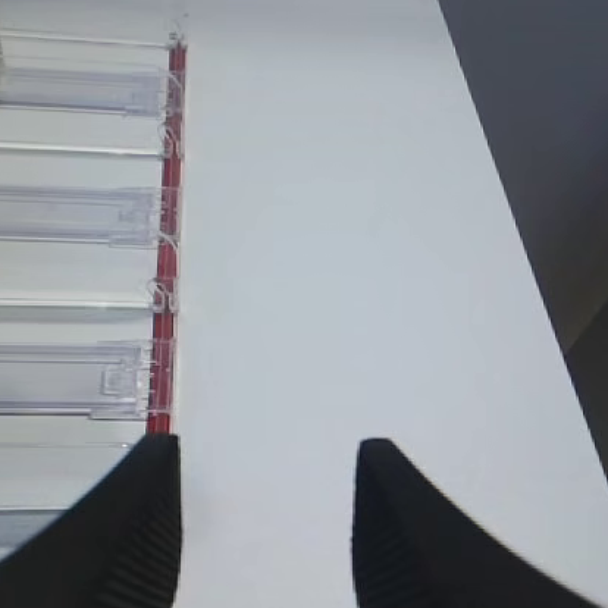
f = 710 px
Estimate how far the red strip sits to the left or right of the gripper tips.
5.6 centimeters to the left.
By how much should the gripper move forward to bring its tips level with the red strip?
25.8 centimeters.
